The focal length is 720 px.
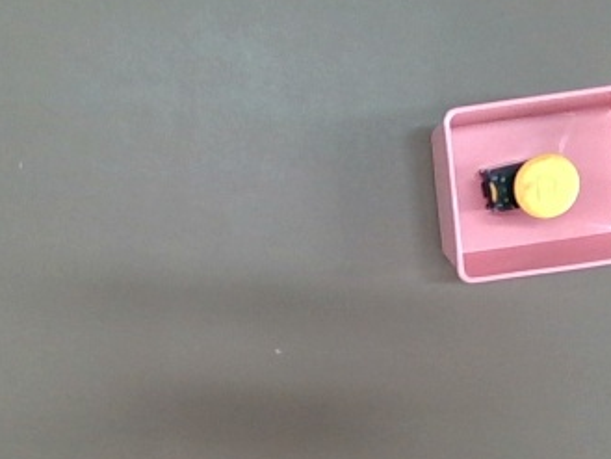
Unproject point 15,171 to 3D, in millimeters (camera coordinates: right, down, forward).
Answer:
(-209, -42, 510)

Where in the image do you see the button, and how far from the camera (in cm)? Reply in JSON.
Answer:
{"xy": [546, 186], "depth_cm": 45.2}

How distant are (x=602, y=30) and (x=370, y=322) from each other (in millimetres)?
259

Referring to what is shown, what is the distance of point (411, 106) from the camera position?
20.70 inches

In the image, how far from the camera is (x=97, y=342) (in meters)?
0.523

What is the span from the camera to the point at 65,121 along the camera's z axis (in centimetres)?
51.0

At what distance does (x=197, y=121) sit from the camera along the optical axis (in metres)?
0.516

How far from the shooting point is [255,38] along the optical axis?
0.515 metres

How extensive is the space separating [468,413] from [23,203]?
1.204ft

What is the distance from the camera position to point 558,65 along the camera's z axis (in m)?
0.530

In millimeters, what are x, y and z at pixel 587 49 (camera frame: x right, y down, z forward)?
(196, -124, 531)

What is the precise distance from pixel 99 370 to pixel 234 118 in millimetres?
212

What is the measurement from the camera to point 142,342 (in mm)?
525

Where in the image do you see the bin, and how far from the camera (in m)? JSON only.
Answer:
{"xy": [565, 259], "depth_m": 0.487}

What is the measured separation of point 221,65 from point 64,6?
11.6 cm

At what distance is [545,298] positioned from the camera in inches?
21.37
